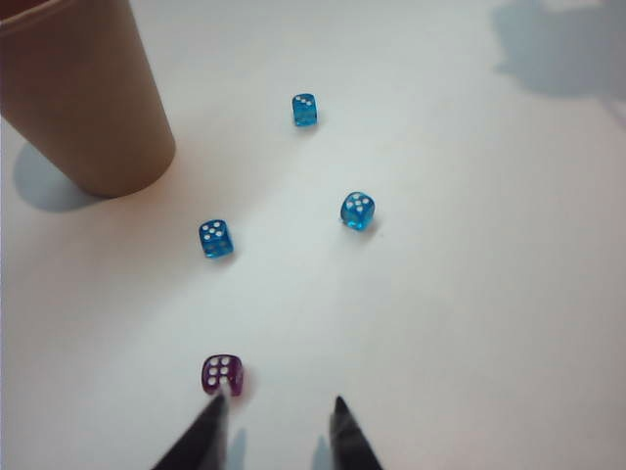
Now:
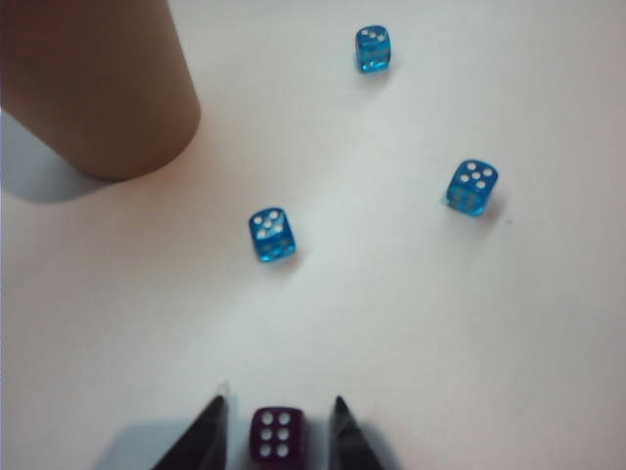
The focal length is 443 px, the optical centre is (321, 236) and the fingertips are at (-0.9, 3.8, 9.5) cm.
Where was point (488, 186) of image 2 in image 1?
[364, 210]
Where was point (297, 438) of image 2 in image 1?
[234, 373]
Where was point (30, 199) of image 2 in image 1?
[42, 208]
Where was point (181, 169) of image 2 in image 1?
[157, 191]
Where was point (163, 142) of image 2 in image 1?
[143, 169]
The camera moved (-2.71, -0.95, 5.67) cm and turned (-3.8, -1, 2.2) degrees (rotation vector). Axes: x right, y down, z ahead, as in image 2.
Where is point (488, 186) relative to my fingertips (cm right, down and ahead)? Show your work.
Match in image 1: (364, 210)
Lens distortion: small
Without the rotation = (364, 210) rotated by (3.8, 1, -2.2) degrees = (371, 178)
Disparity in x = 371 - 488 = -117 px
Pixels from centre = 371 - 321 = 50 px
Depth = (focal length * move right - pixels from centre * move ahead) / disparity = (443 * (-2.71) - 50 * 5.67) / (-117) = (-1200.53 - 283.5) / (-117) = -1484.03 / (-117) = 12.7 cm
Right of the camera = (x - centre x) * depth / focal length = (488 - 321) * 12.7 / 443 = 4.8 cm
Down from the camera = (y - centre y) * depth / focal length = (186 - 236) * 12.7 / 443 = -1.4 cm
Offset = (right, down, depth) - fingertips = (4.8, -1.4, 12.7) - (-0.9, 3.8, 9.5) = (5.7, -5.2, 3.2) cm
Between the fingers? no
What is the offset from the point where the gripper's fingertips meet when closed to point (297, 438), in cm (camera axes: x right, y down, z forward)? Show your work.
Match in image 1: (234, 373)
Lens distortion: small
Without the rotation = (234, 373) rotated by (3.8, 1, -2.2) degrees = (248, 344)
Disparity in y = 344 - 438 = -94 px
Pixels from centre = 344 - 236 = 108 px
Depth = (focal length * move down - pixels from centre * move ahead) / disparity = (443 * (-0.95) - 108 * 5.67) / (-94) = (-420.85 - 612.36) / (-94) = -1033.21 / (-94) = 11.0 cm
Right of the camera = (x - centre x) * depth / focal length = (297 - 321) * 11.0 / 443 = -0.6 cm
Down from the camera = (y - centre y) * depth / focal length = (438 - 236) * 11.0 / 443 = 5.0 cm
Offset = (right, down, depth) - fingertips = (-0.6, 5.0, 11.0) - (-0.9, 3.8, 9.5) = (0.3, 1.2, 1.5) cm
Between the fingers? maybe
